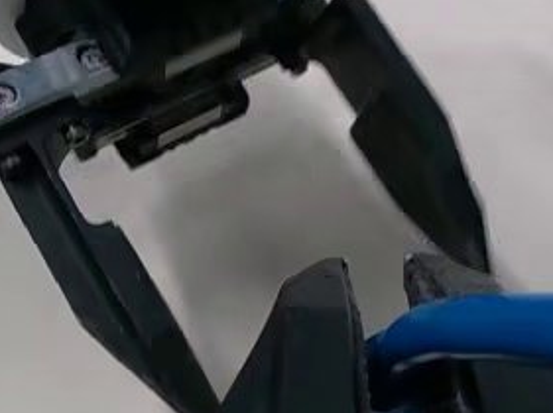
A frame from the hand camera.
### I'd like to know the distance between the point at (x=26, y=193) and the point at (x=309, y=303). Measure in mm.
Measured point to point, the point at (x=26, y=193) and the point at (x=309, y=303) are 97 mm apart.

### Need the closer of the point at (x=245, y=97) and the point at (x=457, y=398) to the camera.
In the comparison between the point at (x=245, y=97) and the point at (x=457, y=398), the closer to the camera is the point at (x=457, y=398).

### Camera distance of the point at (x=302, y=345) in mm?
The depth of the point at (x=302, y=345) is 73 mm.

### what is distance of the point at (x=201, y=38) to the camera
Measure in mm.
The point at (x=201, y=38) appears at a camera distance of 155 mm.

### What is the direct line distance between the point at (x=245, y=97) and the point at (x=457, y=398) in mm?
Going straight from the point at (x=245, y=97) to the point at (x=457, y=398) covers 128 mm.

